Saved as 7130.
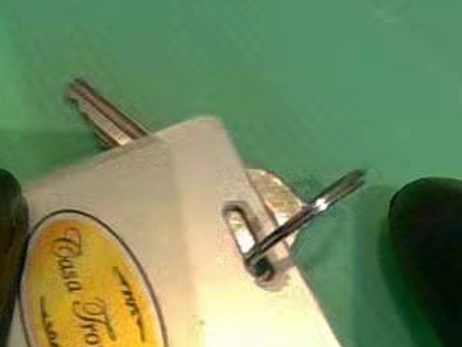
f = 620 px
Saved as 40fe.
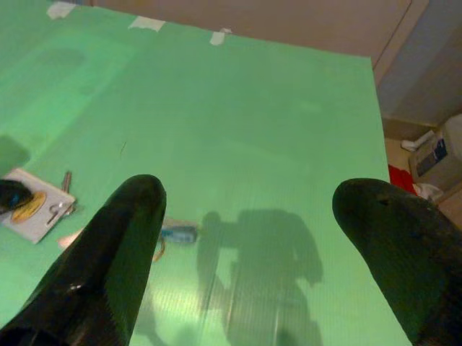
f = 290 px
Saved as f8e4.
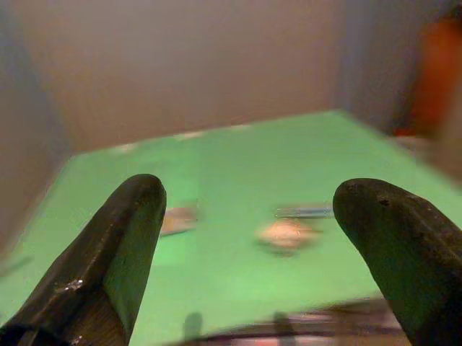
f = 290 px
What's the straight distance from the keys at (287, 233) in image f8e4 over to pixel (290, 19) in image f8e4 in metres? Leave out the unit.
0.776
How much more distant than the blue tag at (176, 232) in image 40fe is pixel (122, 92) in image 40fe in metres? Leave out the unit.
0.107
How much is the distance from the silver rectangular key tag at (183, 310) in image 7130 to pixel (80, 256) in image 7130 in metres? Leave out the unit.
0.018
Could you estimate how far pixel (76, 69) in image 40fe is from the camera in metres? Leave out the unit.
0.367
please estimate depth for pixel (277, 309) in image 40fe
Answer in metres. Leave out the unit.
0.221
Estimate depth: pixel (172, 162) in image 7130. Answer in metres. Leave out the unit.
0.103
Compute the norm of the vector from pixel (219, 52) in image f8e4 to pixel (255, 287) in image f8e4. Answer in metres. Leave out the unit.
0.788
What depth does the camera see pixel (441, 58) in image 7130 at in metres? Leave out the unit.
0.127
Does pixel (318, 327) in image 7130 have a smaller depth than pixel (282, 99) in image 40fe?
yes
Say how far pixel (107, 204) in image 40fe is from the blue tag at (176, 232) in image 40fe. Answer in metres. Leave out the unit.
0.167
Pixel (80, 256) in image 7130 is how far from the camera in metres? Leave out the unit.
0.096
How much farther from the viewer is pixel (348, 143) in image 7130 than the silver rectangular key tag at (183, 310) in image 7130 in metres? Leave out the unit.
0.025
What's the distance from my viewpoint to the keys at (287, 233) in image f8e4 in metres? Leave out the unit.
0.328
